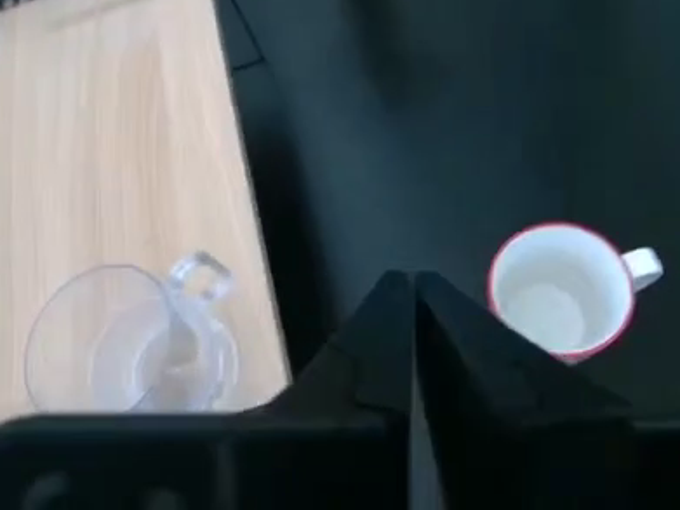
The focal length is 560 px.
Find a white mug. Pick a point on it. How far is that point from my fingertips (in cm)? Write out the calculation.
Where the fingertips would meet: pixel (411, 301), depth ≈ 11.0 cm
White mug: pixel (566, 282), depth ≈ 34.9 cm
Ahead = object depth - fingertip depth = 34.9 - 11.0 = 23.9 cm
Right of the fingertips ≈ 11.8 cm
Down from the fingertips ≈ 3.1 cm
Total distance = √(ahead² + right² + down²) = √(23.9² + 11.8² + 3.1²) = 26.8 cm
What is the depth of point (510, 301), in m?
0.35
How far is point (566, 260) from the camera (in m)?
0.35
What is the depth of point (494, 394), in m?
0.06
